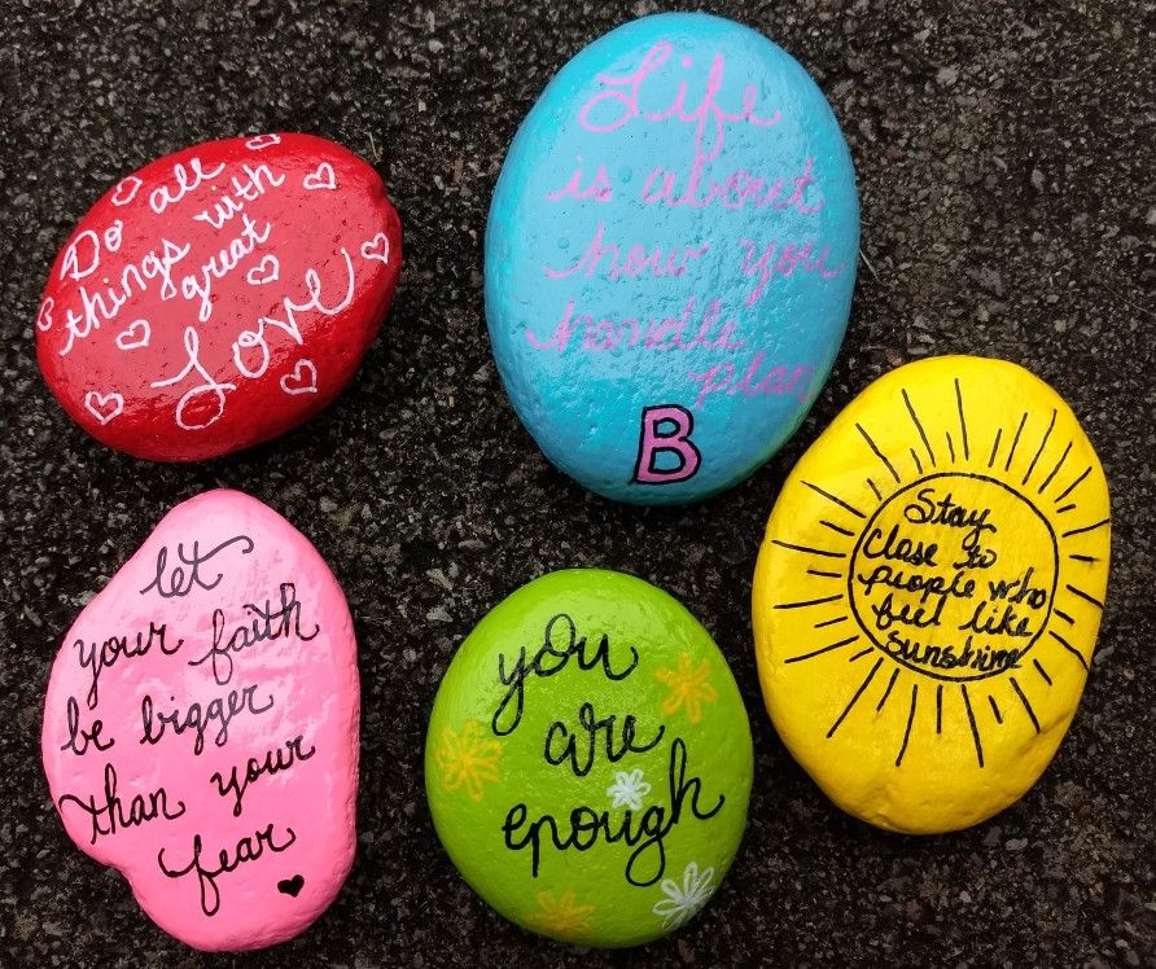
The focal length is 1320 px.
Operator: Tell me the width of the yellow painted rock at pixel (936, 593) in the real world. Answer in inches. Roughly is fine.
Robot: 3
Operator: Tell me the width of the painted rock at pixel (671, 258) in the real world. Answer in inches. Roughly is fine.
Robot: 3
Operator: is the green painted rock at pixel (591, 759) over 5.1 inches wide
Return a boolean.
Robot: False
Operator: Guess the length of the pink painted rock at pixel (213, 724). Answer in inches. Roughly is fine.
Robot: 3
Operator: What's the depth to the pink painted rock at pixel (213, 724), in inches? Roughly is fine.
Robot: 10
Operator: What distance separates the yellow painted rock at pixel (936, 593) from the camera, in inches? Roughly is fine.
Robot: 10
